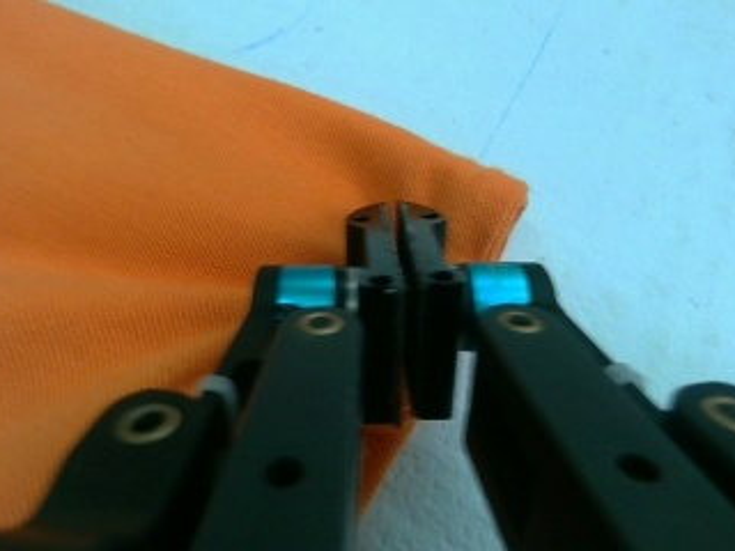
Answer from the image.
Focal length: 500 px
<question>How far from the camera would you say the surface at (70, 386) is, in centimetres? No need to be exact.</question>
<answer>It's 9 centimetres away.</answer>
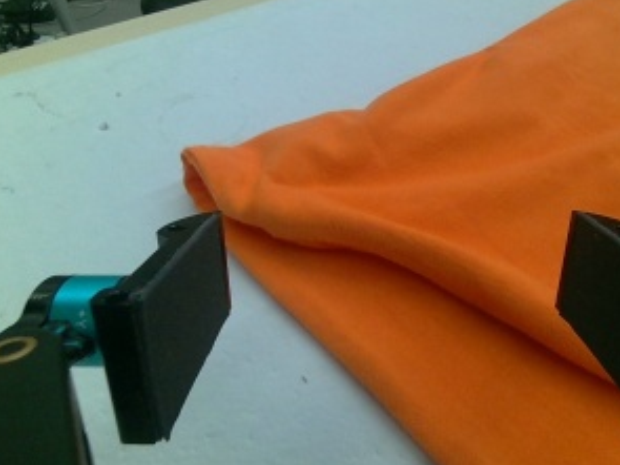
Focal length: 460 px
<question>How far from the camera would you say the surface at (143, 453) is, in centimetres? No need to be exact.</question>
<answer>It's 15 centimetres away.</answer>
